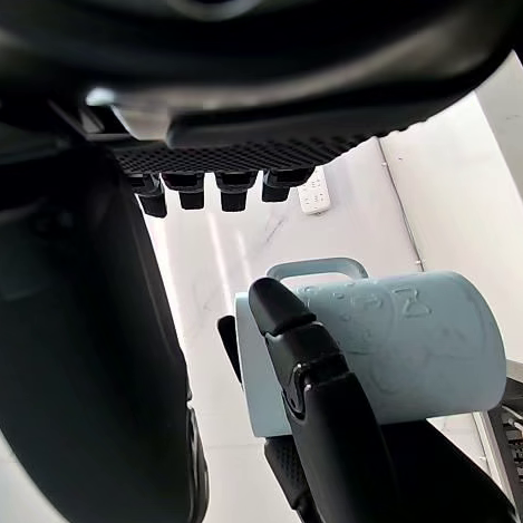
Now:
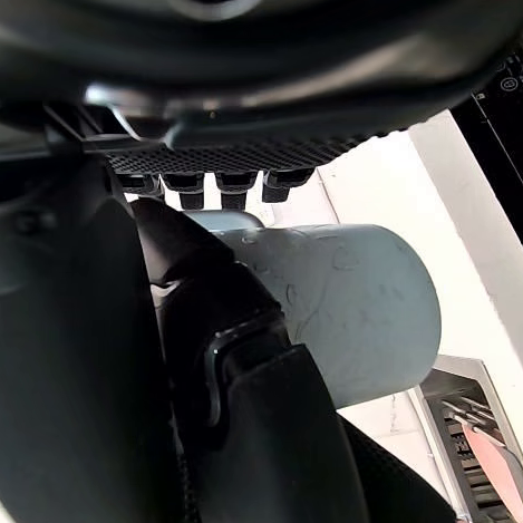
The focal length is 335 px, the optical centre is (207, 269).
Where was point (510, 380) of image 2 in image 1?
out of view
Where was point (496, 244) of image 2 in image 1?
out of view
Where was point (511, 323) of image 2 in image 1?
out of view
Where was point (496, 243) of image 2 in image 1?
out of view
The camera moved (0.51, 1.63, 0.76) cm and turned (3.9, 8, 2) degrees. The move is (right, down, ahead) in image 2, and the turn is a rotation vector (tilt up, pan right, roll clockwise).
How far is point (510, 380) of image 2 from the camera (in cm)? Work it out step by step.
Match in image 1: out of view, so can't triangulate
Depth by eye ≈ 29.4 cm
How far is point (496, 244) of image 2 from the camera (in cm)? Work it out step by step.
Match in image 1: out of view, so can't triangulate
Depth by eye ≈ 28.1 cm
